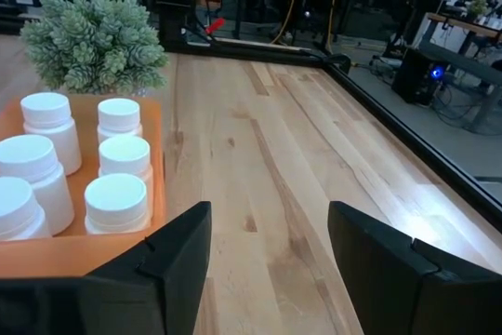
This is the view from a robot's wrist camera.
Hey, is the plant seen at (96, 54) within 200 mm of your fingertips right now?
Nope
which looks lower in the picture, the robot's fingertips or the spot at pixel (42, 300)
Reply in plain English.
The spot at pixel (42, 300) is lower in the picture.
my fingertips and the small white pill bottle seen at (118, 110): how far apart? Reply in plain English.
The small white pill bottle seen at (118, 110) lies roughly 18.1 cm from the fingertips.
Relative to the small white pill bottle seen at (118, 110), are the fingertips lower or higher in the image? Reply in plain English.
In the image, the fingertips appear lower than the small white pill bottle seen at (118, 110).
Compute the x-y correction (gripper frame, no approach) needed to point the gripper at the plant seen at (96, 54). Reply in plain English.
The sideways and vertical offset from the gripper's axis to the plant seen at (96, 54) is 16.9 cm to the left and 5.5 cm up.
